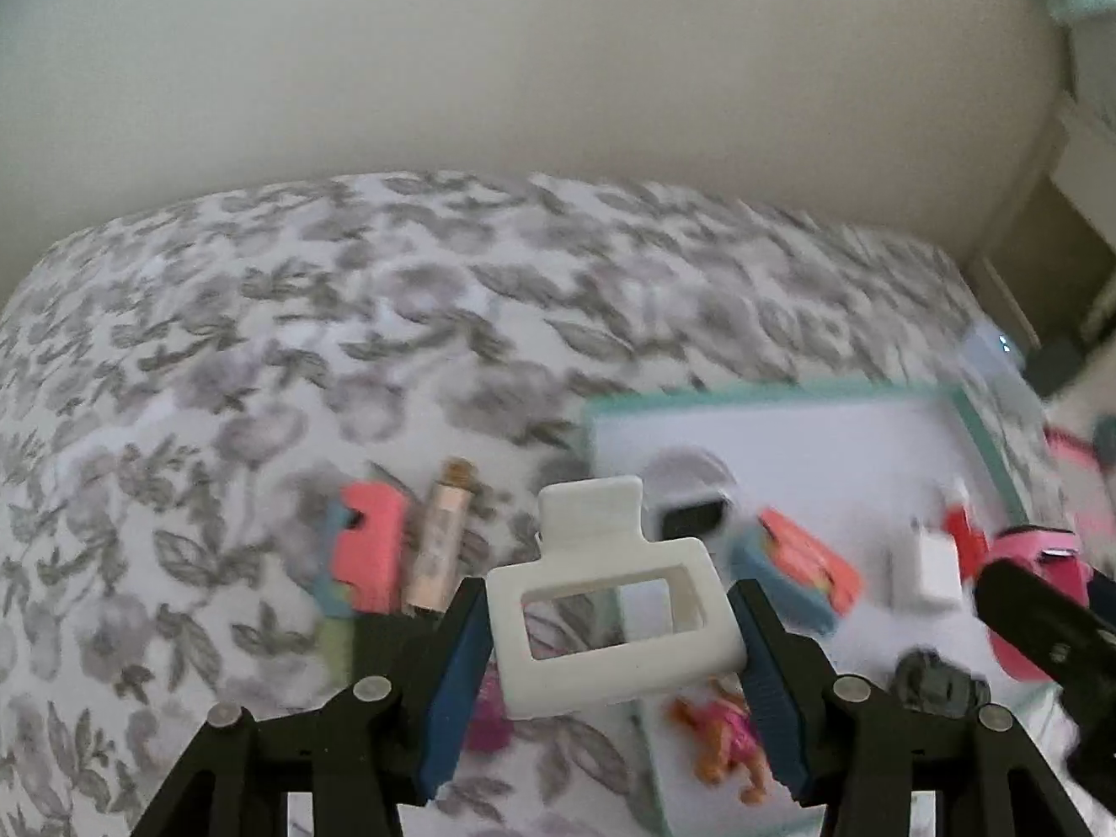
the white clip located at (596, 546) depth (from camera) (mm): 117
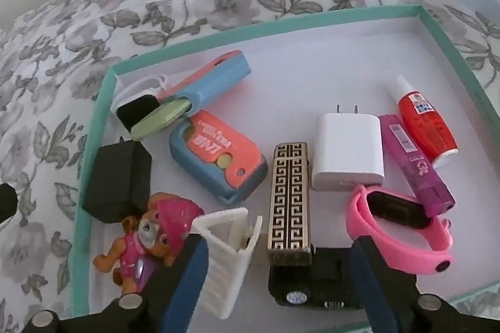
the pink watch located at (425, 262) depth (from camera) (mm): 135
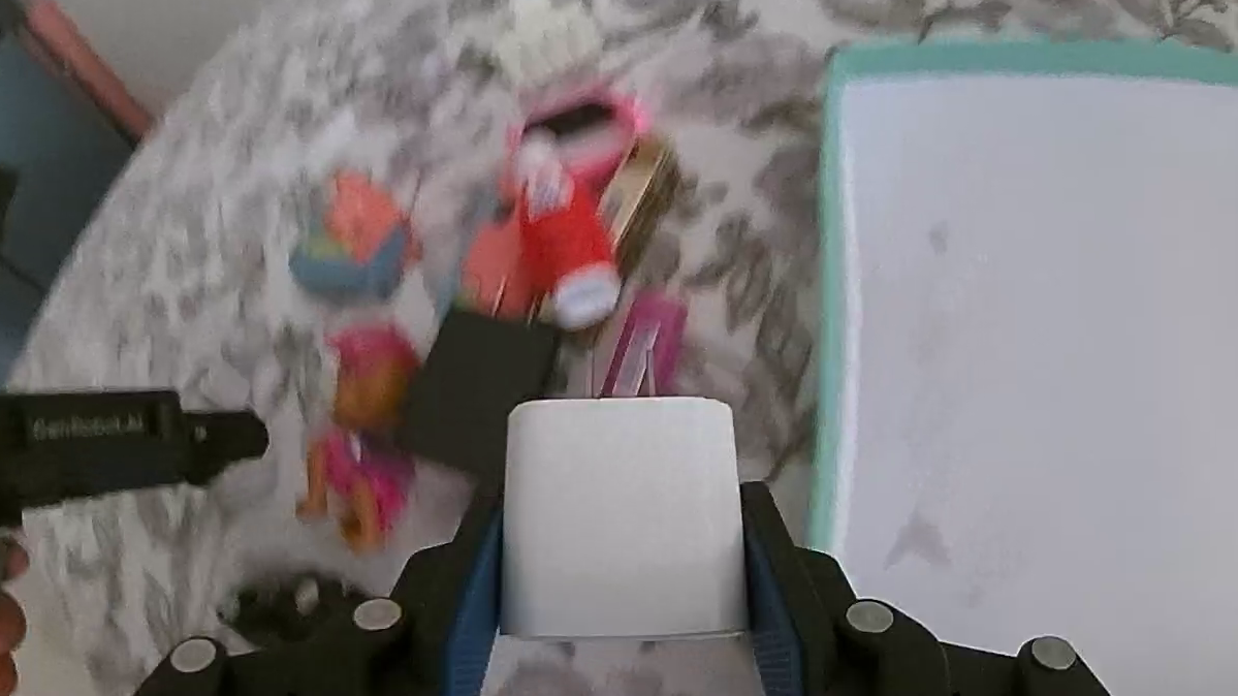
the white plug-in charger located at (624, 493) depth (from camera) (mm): 107
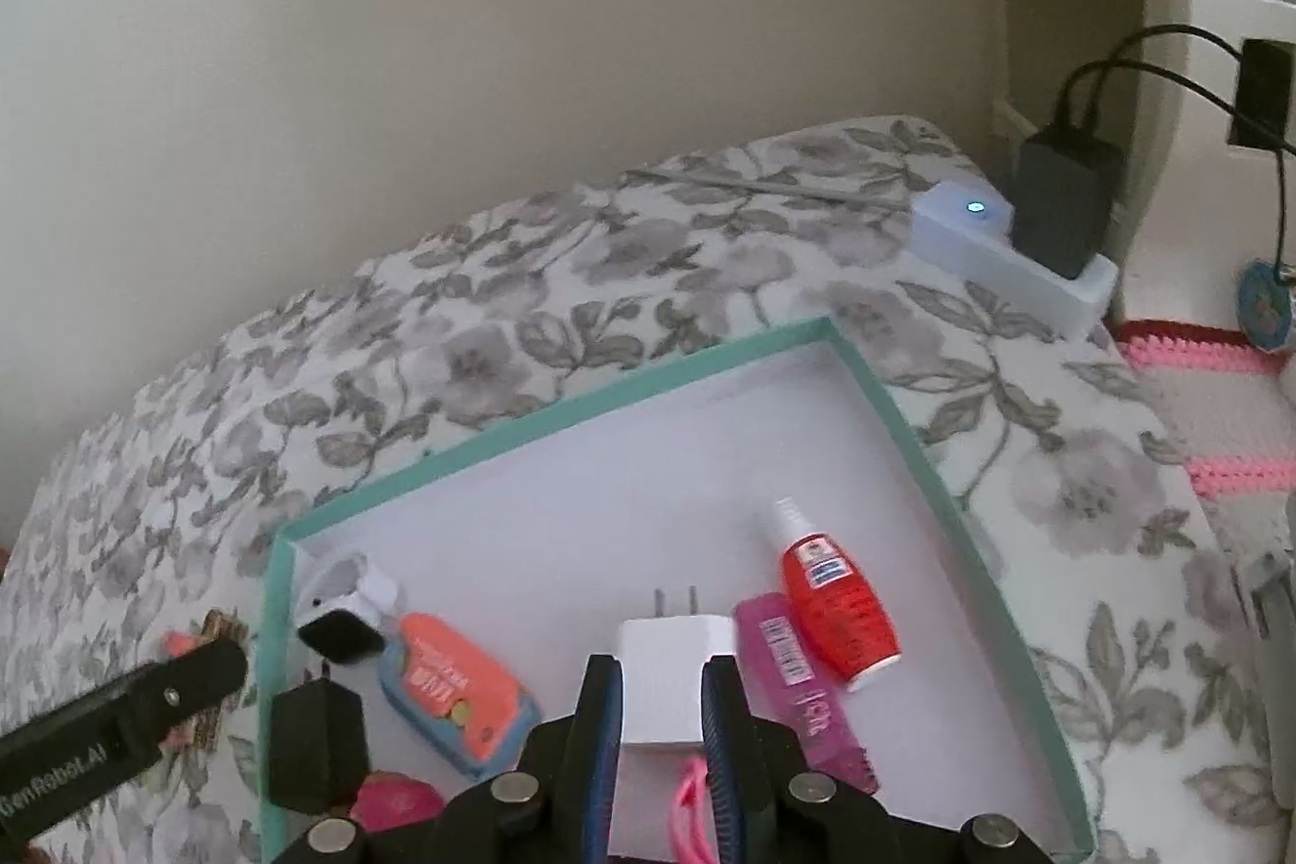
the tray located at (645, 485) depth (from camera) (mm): 256
